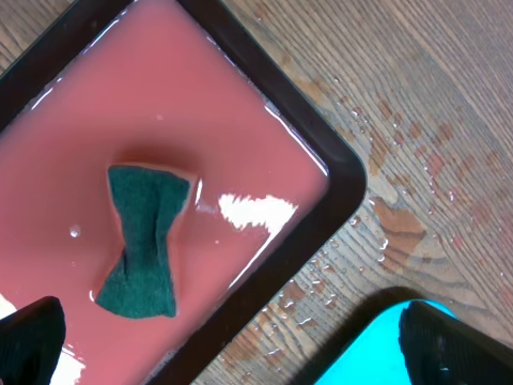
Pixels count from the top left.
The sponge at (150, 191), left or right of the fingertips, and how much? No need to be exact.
Left: 0.05 meters.

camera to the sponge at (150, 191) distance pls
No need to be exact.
0.19 meters.

